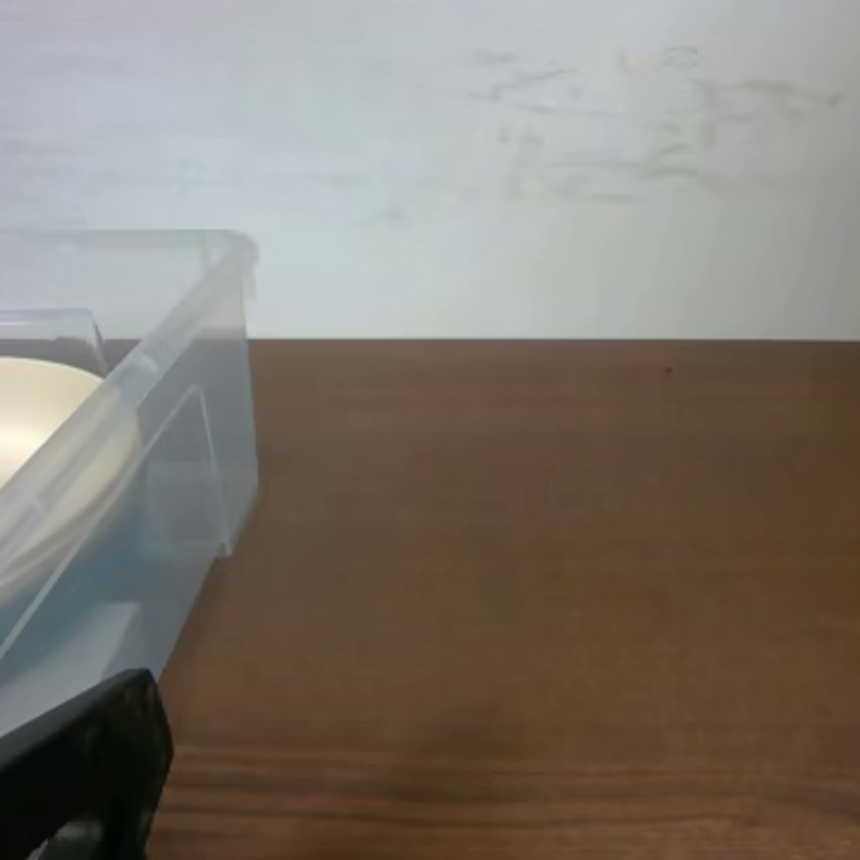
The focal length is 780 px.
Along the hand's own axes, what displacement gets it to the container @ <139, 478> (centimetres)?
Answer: 14.7 centimetres left, then 6.4 centimetres down, then 17.7 centimetres forward
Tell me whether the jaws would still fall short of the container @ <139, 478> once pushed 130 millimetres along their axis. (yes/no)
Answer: Yes
